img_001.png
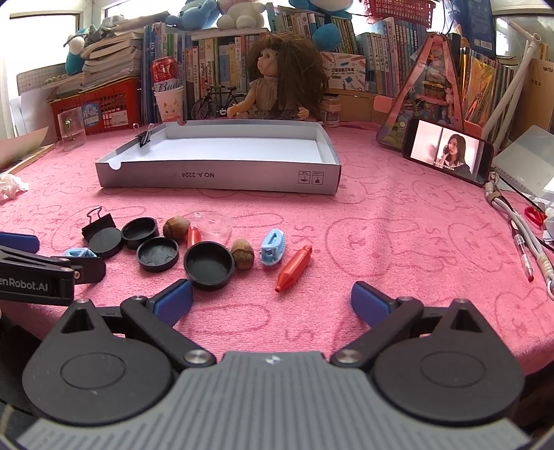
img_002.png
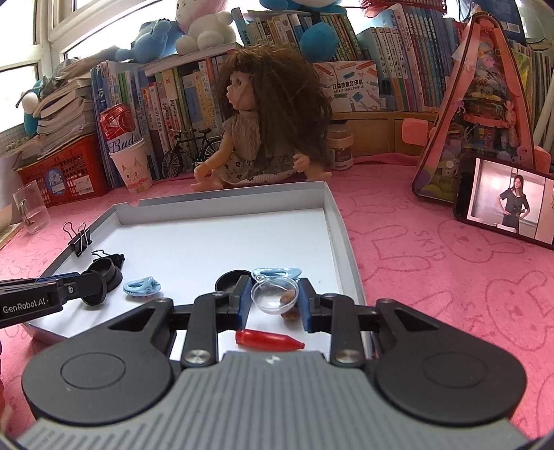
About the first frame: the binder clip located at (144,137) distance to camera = 37.6 centimetres
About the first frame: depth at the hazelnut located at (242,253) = 17.4 centimetres
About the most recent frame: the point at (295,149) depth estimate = 35.8 centimetres
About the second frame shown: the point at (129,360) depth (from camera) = 4.9 centimetres
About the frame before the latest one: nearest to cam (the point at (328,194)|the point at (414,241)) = The point at (414,241)
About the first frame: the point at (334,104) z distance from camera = 54.1 centimetres
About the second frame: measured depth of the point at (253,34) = 40.9 centimetres
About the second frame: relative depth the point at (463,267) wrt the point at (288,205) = -12.3 centimetres
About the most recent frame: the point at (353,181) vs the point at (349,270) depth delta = 19.5 centimetres
